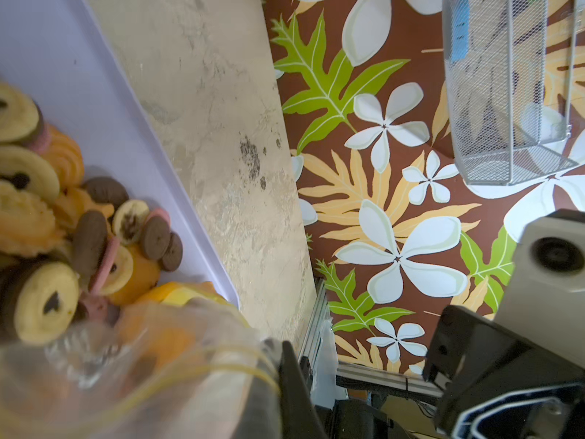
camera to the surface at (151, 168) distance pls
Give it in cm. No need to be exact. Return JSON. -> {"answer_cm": 19}
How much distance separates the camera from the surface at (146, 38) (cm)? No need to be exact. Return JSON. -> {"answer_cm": 19}
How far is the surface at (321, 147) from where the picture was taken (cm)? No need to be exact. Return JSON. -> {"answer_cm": 53}
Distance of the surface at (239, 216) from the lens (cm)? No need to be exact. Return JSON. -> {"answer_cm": 31}
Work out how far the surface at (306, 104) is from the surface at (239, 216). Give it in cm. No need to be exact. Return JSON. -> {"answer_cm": 30}
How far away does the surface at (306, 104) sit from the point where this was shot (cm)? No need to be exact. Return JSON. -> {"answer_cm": 50}
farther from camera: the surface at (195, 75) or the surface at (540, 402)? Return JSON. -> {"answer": "surface at (195, 75)"}
